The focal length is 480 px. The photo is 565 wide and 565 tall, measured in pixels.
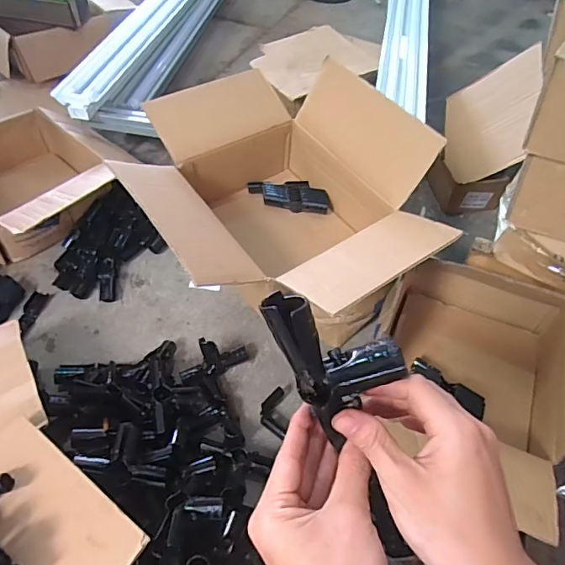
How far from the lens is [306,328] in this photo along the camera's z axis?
309mm

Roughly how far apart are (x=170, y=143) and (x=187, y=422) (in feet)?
1.587

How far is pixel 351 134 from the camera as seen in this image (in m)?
0.846

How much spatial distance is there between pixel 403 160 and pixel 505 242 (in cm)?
25.2

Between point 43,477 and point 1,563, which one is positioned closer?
point 1,563

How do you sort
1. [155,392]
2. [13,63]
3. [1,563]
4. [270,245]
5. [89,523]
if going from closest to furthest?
[1,563] < [89,523] < [155,392] < [270,245] < [13,63]

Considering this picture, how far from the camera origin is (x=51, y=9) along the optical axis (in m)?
1.452

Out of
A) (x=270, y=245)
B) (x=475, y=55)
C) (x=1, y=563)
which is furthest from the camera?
(x=475, y=55)

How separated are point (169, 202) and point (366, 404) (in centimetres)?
48.6

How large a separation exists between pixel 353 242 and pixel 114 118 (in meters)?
0.760

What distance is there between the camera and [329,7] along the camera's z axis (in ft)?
6.231

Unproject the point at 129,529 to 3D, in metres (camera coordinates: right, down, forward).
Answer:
(-0.191, 0.307, 0.594)

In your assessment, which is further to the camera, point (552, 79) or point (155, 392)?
point (155, 392)

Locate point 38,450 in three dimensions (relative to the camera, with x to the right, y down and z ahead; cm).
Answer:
(-33.3, 22.9, 65.1)

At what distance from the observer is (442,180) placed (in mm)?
1151

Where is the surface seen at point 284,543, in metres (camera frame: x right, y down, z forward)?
(0.001, 0.157, 0.286)

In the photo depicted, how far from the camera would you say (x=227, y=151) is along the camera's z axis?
92.2 cm

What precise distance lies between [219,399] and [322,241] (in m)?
0.347

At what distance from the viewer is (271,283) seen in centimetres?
73.1

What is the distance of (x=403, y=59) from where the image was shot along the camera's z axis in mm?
1272

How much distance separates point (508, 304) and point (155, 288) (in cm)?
75.8

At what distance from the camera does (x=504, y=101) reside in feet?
3.624

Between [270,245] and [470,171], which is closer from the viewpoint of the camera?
[270,245]
